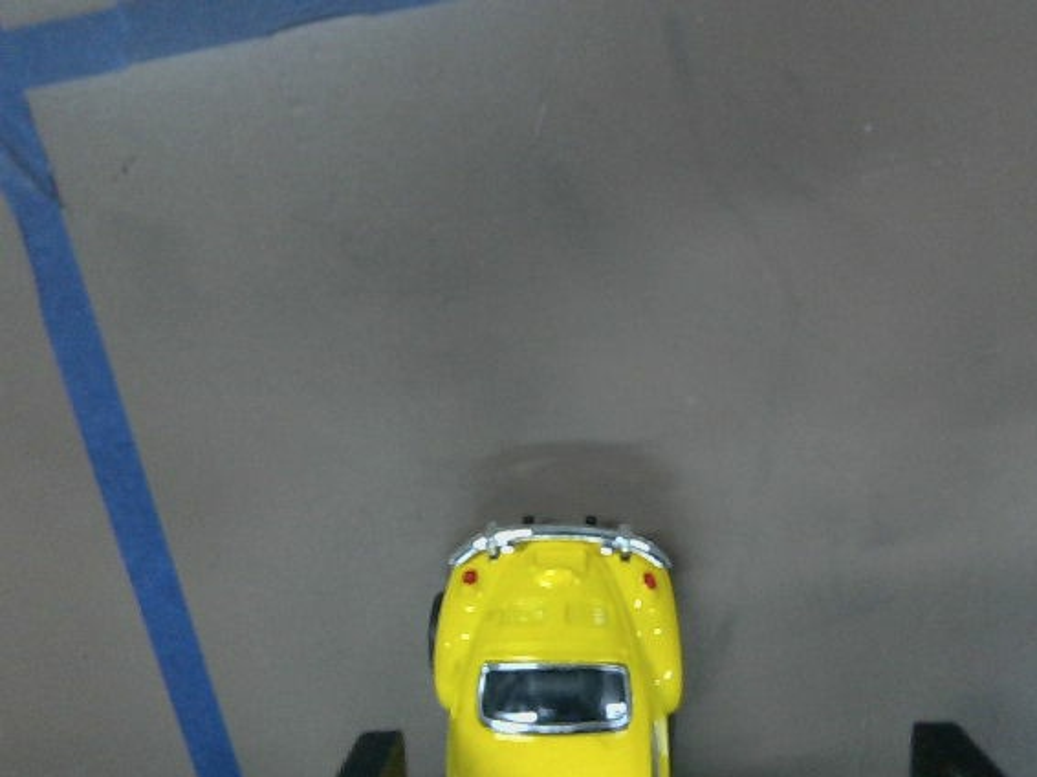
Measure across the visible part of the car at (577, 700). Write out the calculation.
Physical size: about 4.2 cm
Endpoints: (438, 700), (678, 700)
Size in the image = 678 - 438 = 240 px
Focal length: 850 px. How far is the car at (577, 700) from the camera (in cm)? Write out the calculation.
Distance = focal length * physical size / size in the image = 850 * 4.2 / 240 = 14.9 cm
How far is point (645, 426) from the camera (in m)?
0.165
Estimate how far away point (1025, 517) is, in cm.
16.8
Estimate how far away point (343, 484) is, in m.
0.169
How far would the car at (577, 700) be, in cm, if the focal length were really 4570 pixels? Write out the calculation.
Distance = focal length * physical size / size in the image = 4570 * 4.2 / 240 = 80.0 cm
